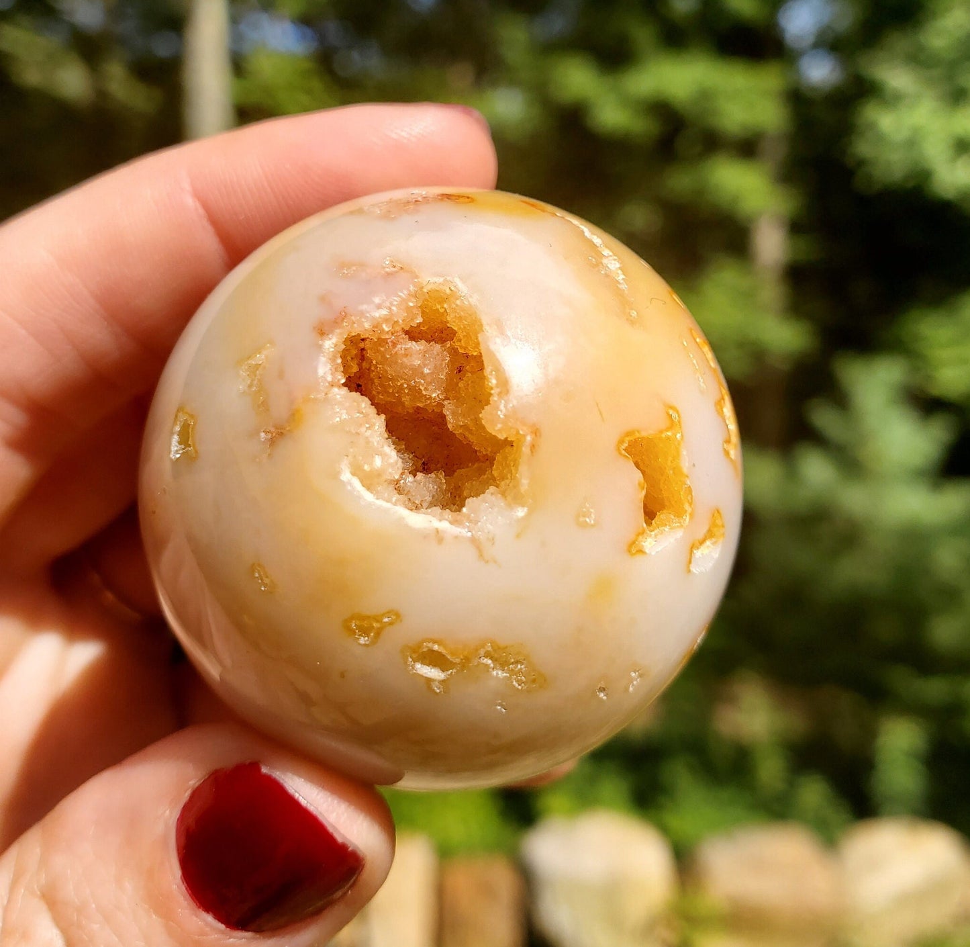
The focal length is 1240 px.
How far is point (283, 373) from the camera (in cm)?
11.2
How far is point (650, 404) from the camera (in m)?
0.115
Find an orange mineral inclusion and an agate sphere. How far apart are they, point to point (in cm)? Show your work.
Orange mineral inclusion: pixel (660, 482), depth ~ 11.7 cm
Agate sphere: pixel (440, 485), depth ~ 11.3 cm
Gap in the image plane ~ 2.1 cm
Depth gap = 11.7 - 11.3 = 0.4 cm
Straight-line distance = sqrt(gap in the image plane**2 + depth gap**2) = sqrt(2.1**2 + 0.4**2) = 2.1 cm
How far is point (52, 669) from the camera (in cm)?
15.9
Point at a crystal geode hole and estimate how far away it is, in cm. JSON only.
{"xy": [433, 401], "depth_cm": 11.5}
